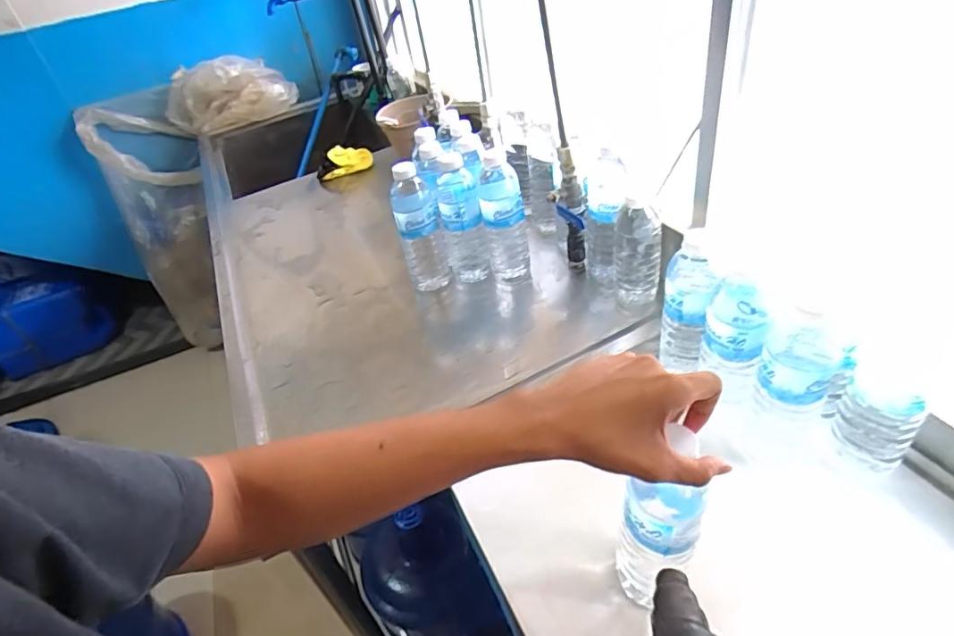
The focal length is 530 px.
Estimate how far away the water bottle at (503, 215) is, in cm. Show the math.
Endpoints: (491, 148), (517, 282)
Physical span ≈ 20.1 cm
Span in the image = sqrt((517 - 491)^2 + (282 - 148)^2) = 136 px
Depth = focal length * physical span / span in the image = 530 * 20.1 / 136 = 78.3 cm
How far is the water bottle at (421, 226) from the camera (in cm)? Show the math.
Endpoints: (401, 161), (434, 292)
Physical span ≈ 20.4 cm
Span in the image = sqrt((434 - 401)^2 + (292 - 161)^2) = 135 px
Depth = focal length * physical span / span in the image = 530 * 20.4 / 135 = 80.1 cm
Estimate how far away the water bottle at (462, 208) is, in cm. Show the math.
Endpoints: (448, 150), (473, 282)
Physical span ≈ 20.5 cm
Span in the image = sqrt((473 - 448)^2 + (282 - 150)^2) = 134 px
Depth = focal length * physical span / span in the image = 530 * 20.5 / 134 = 81.1 cm
